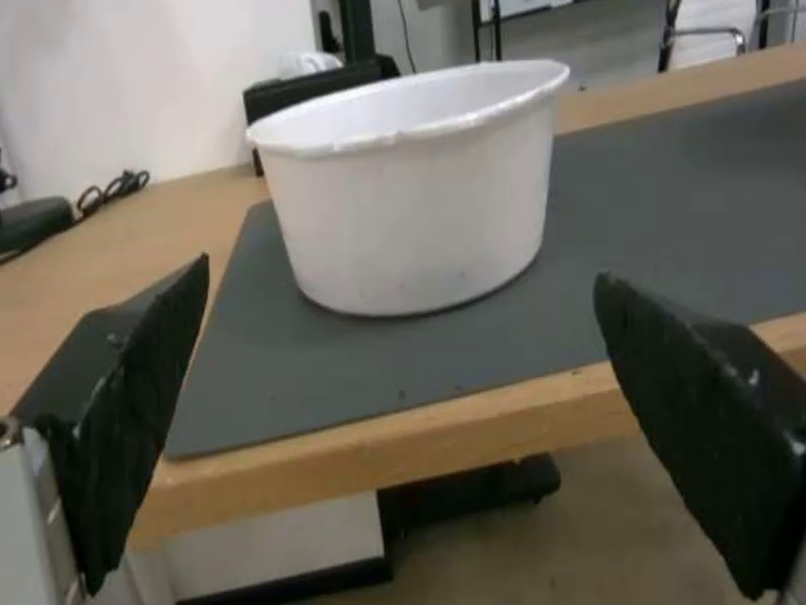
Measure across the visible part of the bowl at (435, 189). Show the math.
Real size ~ 17.9 cm
Edge pixels: (281, 229), (550, 160)
Size in the image = sqrt((550 - 281)**2 + (229 - 160)**2) = 278 px
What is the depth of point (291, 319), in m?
0.352
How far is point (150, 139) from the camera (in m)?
0.851
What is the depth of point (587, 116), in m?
0.657
